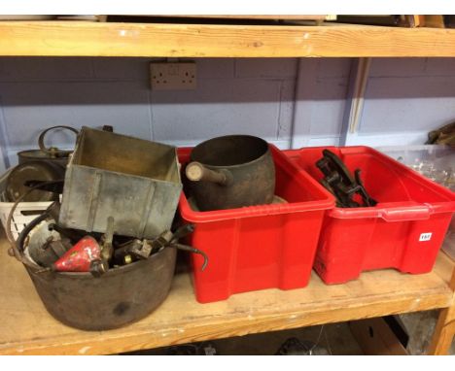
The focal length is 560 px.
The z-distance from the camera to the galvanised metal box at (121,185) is one hundred thirty centimetres.
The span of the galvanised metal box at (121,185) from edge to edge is twenty-eight centimetres.
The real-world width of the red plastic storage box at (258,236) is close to forty-two centimetres.
